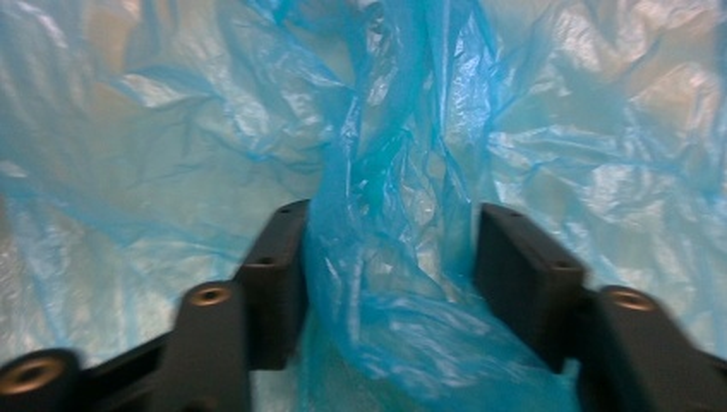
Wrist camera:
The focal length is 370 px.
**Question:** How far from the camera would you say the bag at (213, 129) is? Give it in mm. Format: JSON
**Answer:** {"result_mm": 119}

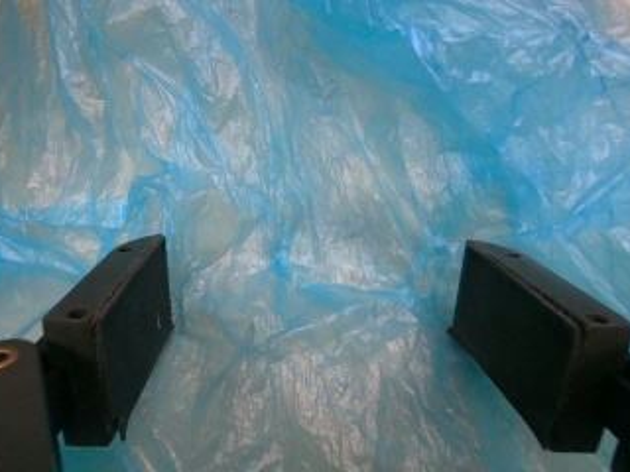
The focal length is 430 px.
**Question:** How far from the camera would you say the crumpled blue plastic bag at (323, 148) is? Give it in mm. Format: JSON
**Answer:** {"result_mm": 133}

